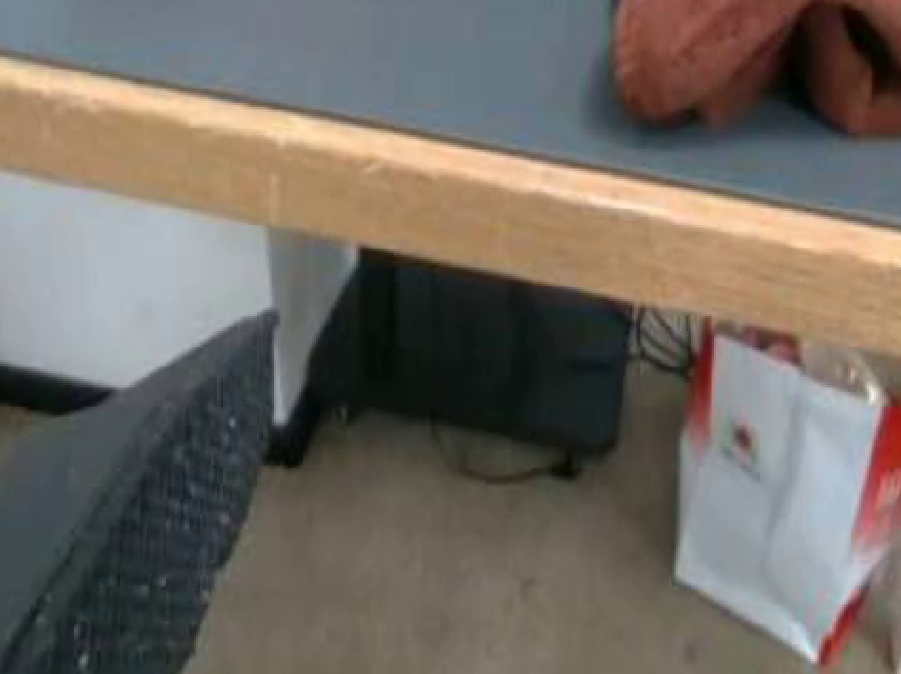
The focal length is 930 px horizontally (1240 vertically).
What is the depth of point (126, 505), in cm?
8.5
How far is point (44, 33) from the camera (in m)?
0.278
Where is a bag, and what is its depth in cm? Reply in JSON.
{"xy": [802, 465], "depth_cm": 97.4}
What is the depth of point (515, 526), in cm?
116.0
